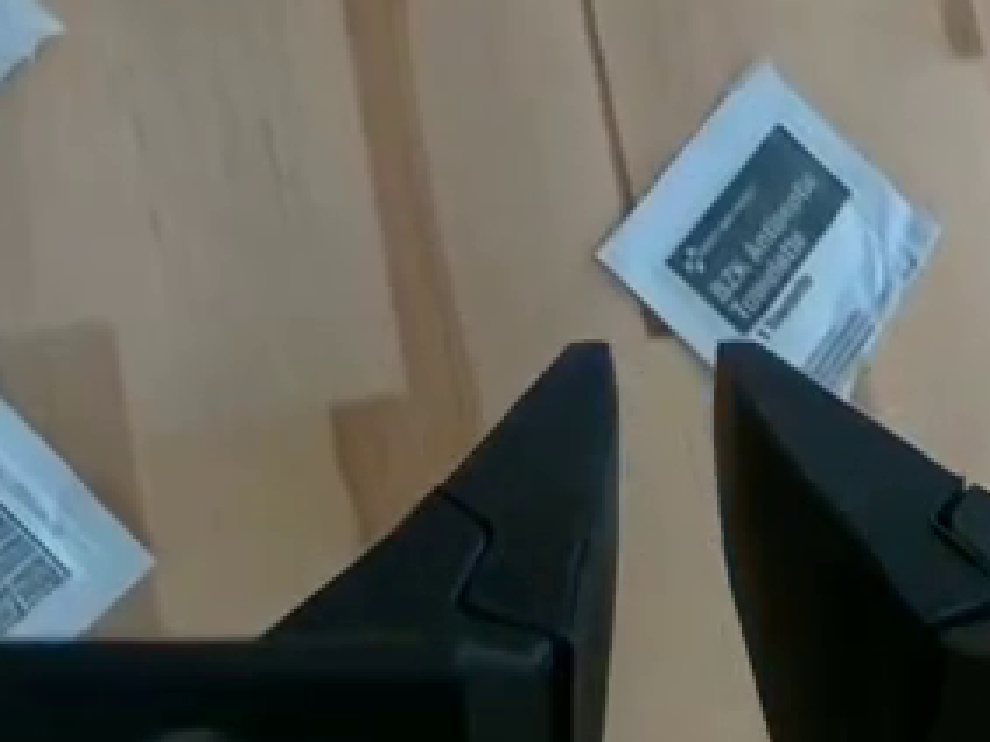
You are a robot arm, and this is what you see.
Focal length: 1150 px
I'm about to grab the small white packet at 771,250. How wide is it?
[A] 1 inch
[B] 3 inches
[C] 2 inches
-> C
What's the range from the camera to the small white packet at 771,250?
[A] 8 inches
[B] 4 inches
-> A
